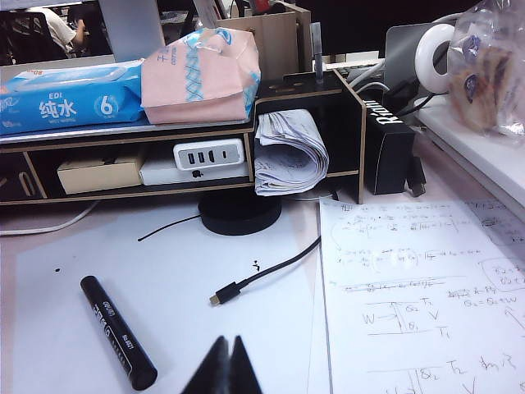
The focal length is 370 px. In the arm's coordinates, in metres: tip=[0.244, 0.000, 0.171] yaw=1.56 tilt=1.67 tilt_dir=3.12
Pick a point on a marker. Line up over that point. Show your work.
Marker: pixel (139, 368)
Where the gripper would land: below the image
Error right in the image ≈ -0.093 m
Error up in the image ≈ 0.108 m
Image right, in the arm's axes = (cos(yaw), sin(yaw)) = (cos(1.56), sin(1.56)) = (0.011, 1.000)
Image up, in the arm's axes = (-sin(yaw), cos(yaw)) = (-1.000, 0.011)
Move = error right × image right + error up × image up = -0.093 × (0.011, 1.000) + 0.108 × (-1.000, 0.011) = (-0.109, -0.092) m
New position = tip + move = (0.244, 0.000) + (-0.109, -0.092) = (0.135, -0.092) m
Length of the move = √((-0.109)² + (-0.092)²) = 0.143 m
Already lined up (within 0.02 m)? 0.143 ≥ 0.02, so no
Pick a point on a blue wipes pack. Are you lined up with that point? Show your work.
Blue wipes pack: pixel (64, 98)
Where the gripper would land: below the image
Error right in the image ≈ -0.209 m
Error up in the image ≈ 0.327 m
Image right, in the arm's axes = (cos(yaw), sin(yaw)) = (cos(1.56), sin(1.56)) = (0.011, 1.000)
Image up, in the arm's axes = (-sin(yaw), cos(yaw)) = (-1.000, 0.011)
Move = error right × image right + error up × image up = -0.209 × (0.011, 1.000) + 0.327 × (-1.000, 0.011) = (-0.329, -0.205) m
New position = tip + move = (0.244, 0.000) + (-0.329, -0.205) = (-0.085, -0.205) m
Length of the move = √((-0.329)² + (-0.205)²) = 0.388 m
Lined up (within 0.02 m)? 0.388 ≥ 0.02, so no
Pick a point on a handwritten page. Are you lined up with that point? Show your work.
Handwritten page: pixel (423, 279)
Where the gripper would land: below the image
Error right in the image ≈ 0.128 m
Error up in the image ≈ 0.195 m
Image right, in the arm's axes = (cos(yaw), sin(yaw)) = (cos(1.56), sin(1.56)) = (0.011, 1.000)
Image up, in the arm's axes = (-sin(yaw), cos(yaw)) = (-1.000, 0.011)
Move = error right × image right + error up × image up = 0.128 × (0.011, 1.000) + 0.195 × (-1.000, 0.011) = (-0.194, 0.130) m
New position = tip + move = (0.244, 0.000) + (-0.194, 0.130) = (0.050, 0.130) m
Length of the move = √((-0.194)² + 0.130²) = 0.234 m
Lined up (within 0.02 m)? 0.234 ≥ 0.02, so no
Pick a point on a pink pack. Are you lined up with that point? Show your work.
Pink pack: pixel (201, 78)
Where the gripper would land: below the image
Error right in the image ≈ -0.061 m
Error up in the image ≈ 0.325 m
Image right, in the arm's axes = (cos(yaw), sin(yaw)) = (cos(1.56), sin(1.56)) = (0.011, 1.000)
Image up, in the arm's axes = (-sin(yaw), cos(yaw)) = (-1.000, 0.011)
Move = error right × image right + error up × image up = -0.061 × (0.011, 1.000) + 0.325 × (-1.000, 0.011) = (-0.326, -0.057) m
New position = tip + move = (0.244, 0.000) + (-0.326, -0.057) = (-0.082, -0.057) m
Length of the move = √((-0.326)² + (-0.057)²) = 0.331 m
Lined up (within 0.02 m)? 0.331 ≥ 0.02, so no
